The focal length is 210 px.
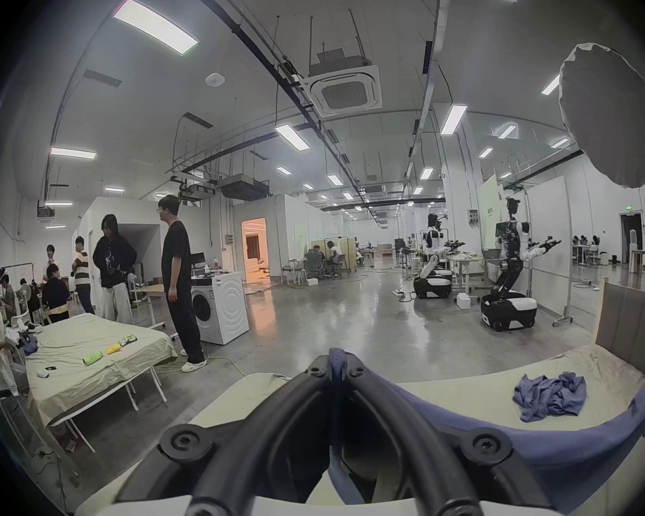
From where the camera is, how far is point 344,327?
2.768 m

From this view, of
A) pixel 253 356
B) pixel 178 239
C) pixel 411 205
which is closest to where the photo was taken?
pixel 178 239

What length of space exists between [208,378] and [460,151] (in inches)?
291.05

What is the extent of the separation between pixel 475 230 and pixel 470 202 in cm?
81.4

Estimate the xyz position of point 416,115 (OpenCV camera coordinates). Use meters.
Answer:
(2.875, -4.576, 5.321)

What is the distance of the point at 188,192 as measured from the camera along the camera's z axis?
19.782 ft

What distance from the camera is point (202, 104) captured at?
13.407 ft

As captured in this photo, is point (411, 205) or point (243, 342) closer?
point (243, 342)

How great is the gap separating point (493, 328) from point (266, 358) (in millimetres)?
2601

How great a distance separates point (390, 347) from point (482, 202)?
11.767 ft

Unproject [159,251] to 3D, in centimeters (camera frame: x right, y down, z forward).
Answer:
(-509.6, -25.4, 540.5)

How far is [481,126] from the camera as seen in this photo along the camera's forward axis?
191.27 inches

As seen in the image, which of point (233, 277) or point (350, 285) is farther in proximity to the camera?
point (350, 285)

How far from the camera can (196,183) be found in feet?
20.704

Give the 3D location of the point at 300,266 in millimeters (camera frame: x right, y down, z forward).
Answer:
(-717, 258, 6859)

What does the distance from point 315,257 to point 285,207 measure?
1.983m

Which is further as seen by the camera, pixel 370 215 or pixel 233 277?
pixel 370 215

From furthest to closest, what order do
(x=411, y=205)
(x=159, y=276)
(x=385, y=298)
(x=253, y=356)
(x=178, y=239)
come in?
(x=411, y=205) → (x=159, y=276) → (x=385, y=298) → (x=253, y=356) → (x=178, y=239)

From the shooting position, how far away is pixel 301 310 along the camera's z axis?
3.791 m

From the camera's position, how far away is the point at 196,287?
2.287 meters

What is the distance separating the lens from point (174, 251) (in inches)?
63.68

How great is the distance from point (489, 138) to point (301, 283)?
8.167 meters

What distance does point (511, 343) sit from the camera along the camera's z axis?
57.13 inches
